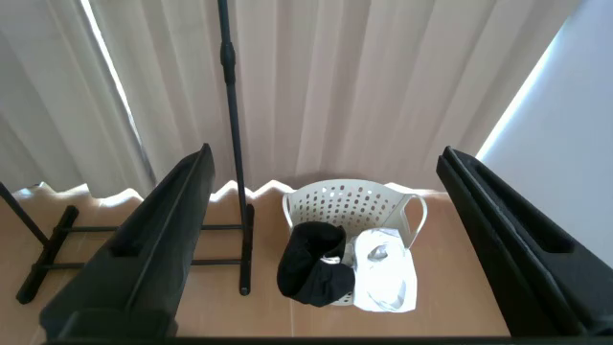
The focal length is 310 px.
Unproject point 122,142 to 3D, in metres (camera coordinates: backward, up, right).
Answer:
(-1.158, 0.109, -0.680)

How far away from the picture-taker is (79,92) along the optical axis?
3.394 ft

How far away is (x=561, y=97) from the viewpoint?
3.259 feet

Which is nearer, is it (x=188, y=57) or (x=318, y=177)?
(x=188, y=57)

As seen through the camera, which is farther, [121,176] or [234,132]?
[121,176]

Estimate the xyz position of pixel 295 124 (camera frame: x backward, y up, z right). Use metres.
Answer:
(-1.198, 0.182, -0.035)

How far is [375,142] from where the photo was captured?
4.240 feet

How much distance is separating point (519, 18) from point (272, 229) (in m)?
1.15

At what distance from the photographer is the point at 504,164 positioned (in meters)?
1.24

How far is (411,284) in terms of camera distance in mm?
879

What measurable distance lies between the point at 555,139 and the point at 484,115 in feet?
0.86

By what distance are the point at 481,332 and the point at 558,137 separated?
2.388 feet

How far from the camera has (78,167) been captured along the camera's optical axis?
1.21 meters

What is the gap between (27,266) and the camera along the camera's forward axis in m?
1.14

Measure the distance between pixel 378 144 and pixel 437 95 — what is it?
11.44 inches

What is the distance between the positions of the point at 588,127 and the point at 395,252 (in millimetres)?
679

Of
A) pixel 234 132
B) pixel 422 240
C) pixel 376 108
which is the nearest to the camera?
pixel 234 132

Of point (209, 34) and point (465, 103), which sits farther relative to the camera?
point (465, 103)

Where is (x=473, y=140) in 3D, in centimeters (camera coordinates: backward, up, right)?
(-131.6, 13.2, 71.4)

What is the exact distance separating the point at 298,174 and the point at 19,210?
3.283 ft

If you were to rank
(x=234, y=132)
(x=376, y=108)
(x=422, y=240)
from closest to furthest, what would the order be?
(x=234, y=132), (x=376, y=108), (x=422, y=240)

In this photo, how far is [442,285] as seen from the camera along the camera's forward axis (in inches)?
48.83

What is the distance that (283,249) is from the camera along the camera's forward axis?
1.29 m
